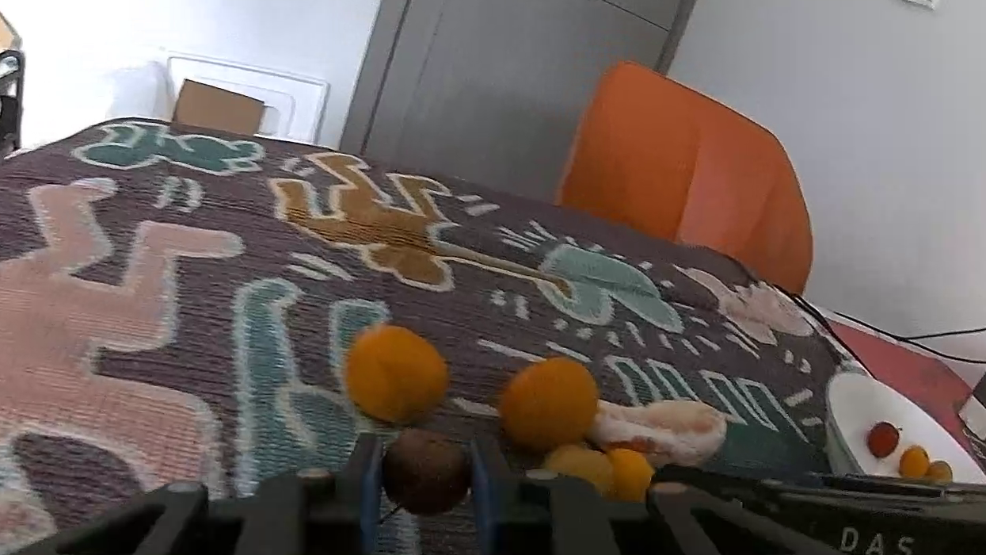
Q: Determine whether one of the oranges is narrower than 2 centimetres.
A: no
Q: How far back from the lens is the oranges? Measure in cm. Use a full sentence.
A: Along the camera's viewing axis, the oranges are 20.7 centimetres out.
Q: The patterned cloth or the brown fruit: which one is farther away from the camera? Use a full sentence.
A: As for the patterned cloth and the brown fruit, the farther away is the patterned cloth.
